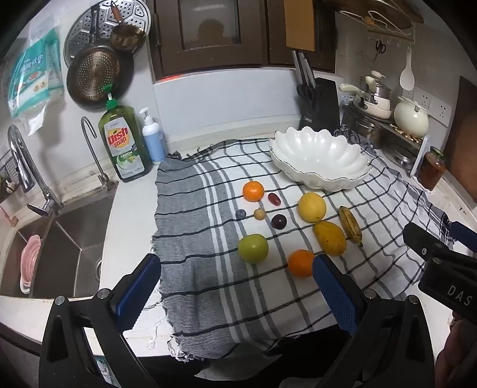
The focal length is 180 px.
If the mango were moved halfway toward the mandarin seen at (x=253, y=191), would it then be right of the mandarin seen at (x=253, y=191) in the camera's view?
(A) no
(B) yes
B

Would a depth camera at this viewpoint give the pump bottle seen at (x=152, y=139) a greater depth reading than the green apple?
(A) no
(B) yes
B

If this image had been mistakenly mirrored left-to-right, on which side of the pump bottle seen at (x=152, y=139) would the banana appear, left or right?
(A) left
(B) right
A

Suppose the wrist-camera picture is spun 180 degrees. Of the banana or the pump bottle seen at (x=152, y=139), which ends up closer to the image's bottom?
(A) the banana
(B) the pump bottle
B

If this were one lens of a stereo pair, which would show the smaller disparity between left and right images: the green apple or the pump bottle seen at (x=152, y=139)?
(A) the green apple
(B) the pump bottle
B

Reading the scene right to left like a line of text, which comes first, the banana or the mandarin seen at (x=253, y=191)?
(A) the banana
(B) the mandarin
A

